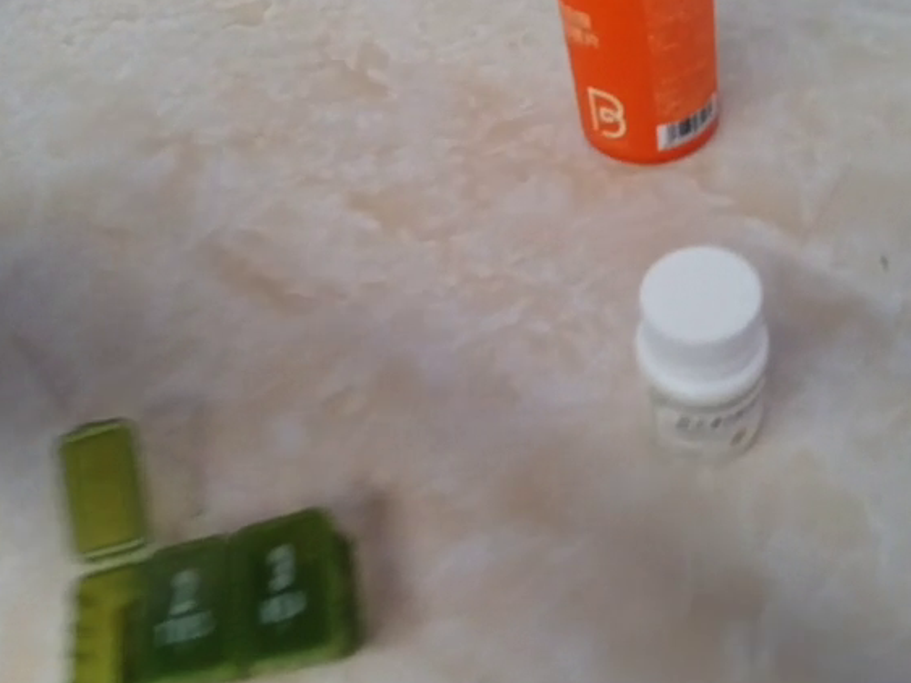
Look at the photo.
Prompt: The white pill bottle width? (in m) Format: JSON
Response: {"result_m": 0.032}

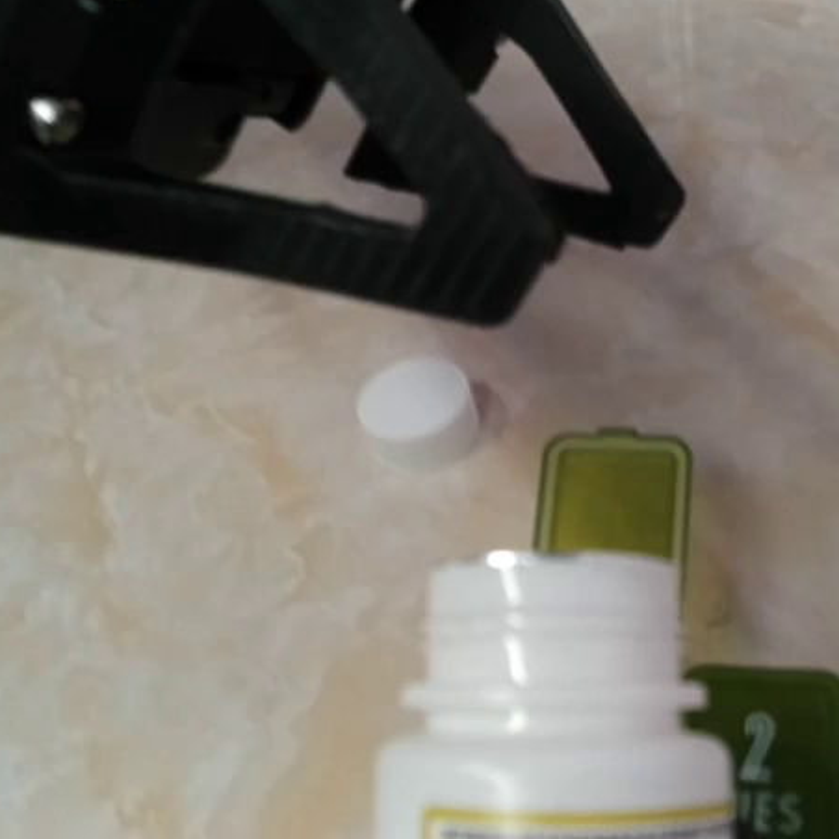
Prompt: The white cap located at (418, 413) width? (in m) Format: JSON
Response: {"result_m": 0.027}

